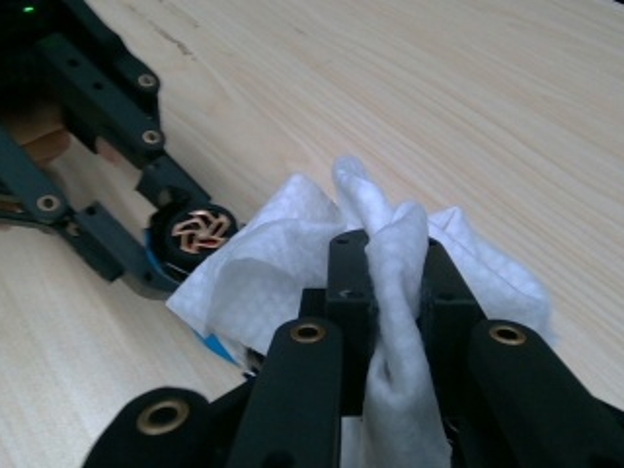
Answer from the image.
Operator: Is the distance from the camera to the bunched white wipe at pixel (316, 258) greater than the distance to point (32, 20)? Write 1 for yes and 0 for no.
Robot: 0
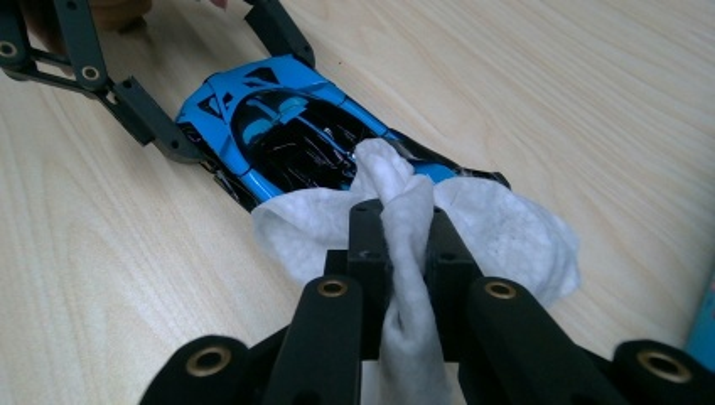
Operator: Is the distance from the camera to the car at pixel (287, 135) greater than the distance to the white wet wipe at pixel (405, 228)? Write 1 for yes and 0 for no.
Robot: 1
